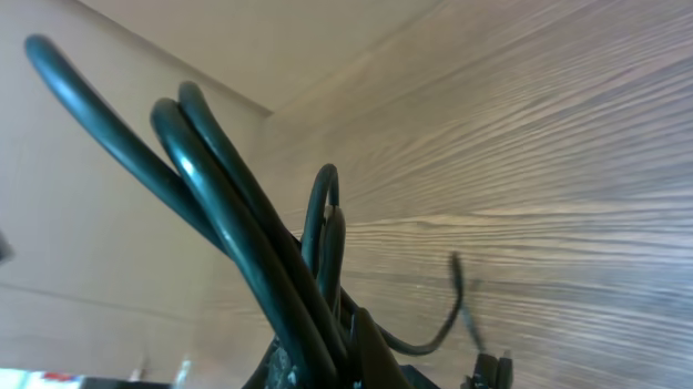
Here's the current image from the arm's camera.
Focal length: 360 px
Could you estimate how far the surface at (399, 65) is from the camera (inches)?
23.8 inches
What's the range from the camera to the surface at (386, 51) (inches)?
26.0 inches
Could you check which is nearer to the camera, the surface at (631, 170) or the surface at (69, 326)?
the surface at (631, 170)
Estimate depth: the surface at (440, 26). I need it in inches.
21.8 inches
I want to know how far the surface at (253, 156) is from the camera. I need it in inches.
41.5 inches
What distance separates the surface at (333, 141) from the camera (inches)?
27.4 inches
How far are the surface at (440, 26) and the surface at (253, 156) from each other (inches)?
26.3 inches
